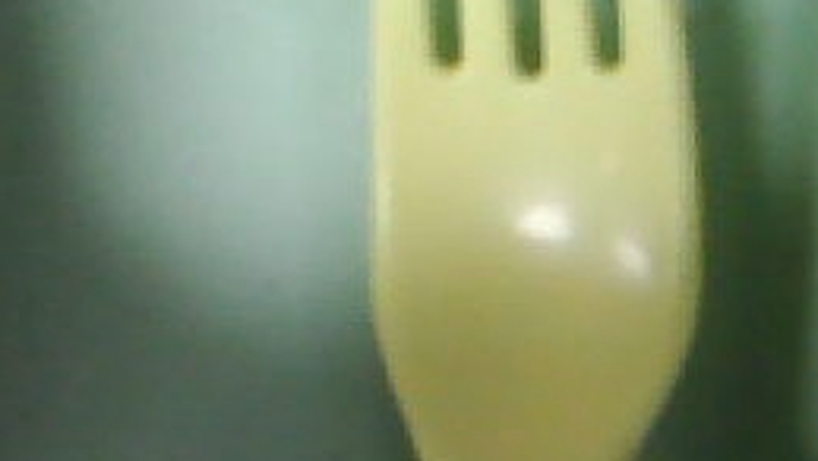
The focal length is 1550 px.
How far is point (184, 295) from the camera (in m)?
0.127
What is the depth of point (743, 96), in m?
0.121
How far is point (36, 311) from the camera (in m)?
0.128
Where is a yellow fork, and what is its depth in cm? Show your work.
Position in the image: (538, 232)
Edges: (399, 404), (661, 404)
Span in pixels = 661 - 399 = 262 px
Physical span ≈ 1.9 cm
Depth = focal length × physical span / span in pixels = 1550 × 1.9 / 262 = 11.2 cm
